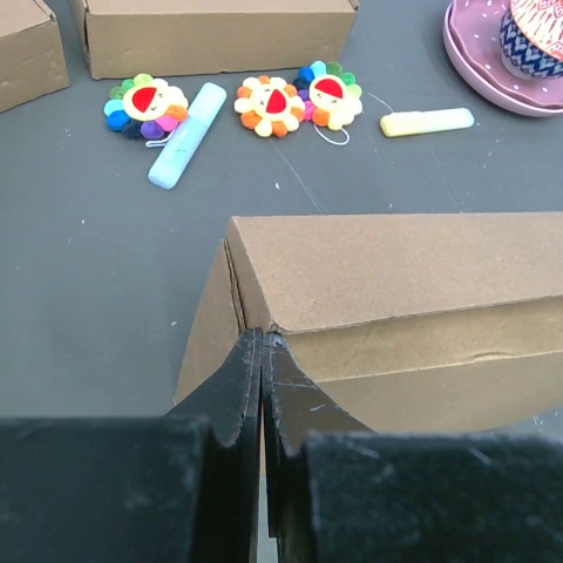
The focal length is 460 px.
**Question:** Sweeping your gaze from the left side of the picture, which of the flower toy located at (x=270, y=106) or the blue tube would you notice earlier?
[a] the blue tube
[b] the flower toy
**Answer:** a

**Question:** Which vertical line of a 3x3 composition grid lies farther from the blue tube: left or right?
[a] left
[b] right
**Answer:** b

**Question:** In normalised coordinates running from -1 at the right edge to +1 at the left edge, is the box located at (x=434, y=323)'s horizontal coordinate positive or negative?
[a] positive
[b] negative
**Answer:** b

